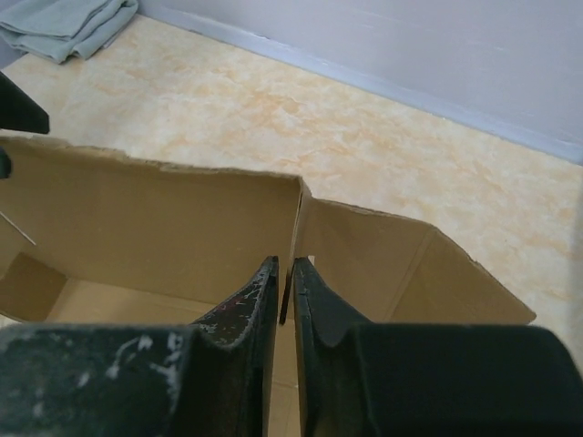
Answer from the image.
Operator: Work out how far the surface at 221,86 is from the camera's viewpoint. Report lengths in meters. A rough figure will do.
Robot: Close to 0.53 m.
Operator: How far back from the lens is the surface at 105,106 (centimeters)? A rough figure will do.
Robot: 52 cm from the camera.
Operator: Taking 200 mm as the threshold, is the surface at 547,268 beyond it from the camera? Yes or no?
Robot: yes
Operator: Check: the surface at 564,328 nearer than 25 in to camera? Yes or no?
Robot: yes
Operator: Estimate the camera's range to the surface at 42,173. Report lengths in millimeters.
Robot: It's 213 mm away.
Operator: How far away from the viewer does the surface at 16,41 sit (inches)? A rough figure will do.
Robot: That's 24 in.
